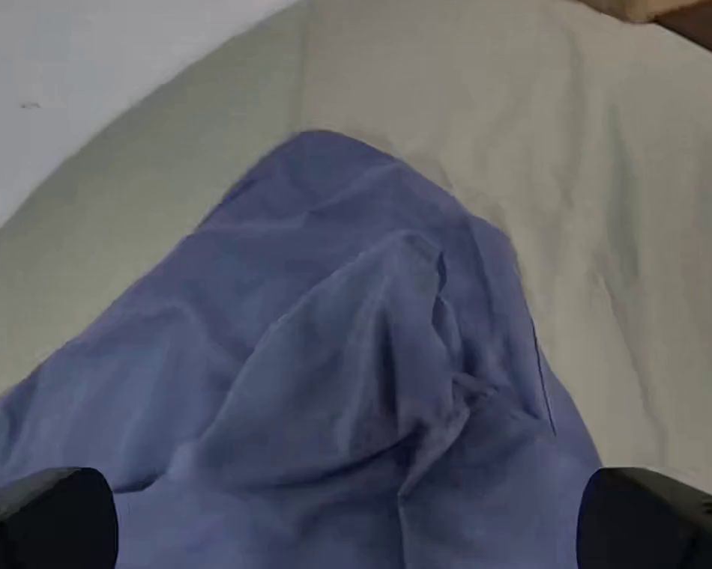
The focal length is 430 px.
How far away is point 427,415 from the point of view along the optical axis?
0.199 m

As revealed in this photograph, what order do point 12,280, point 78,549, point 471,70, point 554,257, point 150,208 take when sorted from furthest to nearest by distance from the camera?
1. point 12,280
2. point 150,208
3. point 471,70
4. point 554,257
5. point 78,549

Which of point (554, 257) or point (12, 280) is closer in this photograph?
point (554, 257)

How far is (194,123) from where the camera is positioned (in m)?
0.559

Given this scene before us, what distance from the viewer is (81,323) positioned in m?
0.407

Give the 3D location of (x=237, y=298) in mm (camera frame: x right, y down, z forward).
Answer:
(-87, 10, 307)

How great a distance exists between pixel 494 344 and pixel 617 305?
0.240 ft

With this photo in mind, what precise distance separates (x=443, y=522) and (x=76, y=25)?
3.297 feet

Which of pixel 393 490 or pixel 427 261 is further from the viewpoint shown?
pixel 427 261

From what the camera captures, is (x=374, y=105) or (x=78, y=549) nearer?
(x=78, y=549)

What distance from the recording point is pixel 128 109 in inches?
31.89

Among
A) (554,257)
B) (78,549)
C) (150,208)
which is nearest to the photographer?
(78,549)

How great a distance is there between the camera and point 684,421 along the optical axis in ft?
0.522

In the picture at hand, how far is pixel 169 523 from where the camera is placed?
21.5 cm

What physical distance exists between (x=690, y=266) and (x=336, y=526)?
0.780 feet

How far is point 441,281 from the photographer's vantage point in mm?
243

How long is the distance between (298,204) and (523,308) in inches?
7.68

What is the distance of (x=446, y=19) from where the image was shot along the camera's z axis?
43.9 centimetres

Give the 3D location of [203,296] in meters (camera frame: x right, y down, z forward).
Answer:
(-0.120, 0.010, 0.322)

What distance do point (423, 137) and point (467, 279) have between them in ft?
0.496

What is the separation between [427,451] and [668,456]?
0.388 feet

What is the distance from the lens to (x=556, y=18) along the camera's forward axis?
0.364 meters

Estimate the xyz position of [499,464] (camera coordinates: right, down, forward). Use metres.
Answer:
(0.067, 0.084, 0.181)
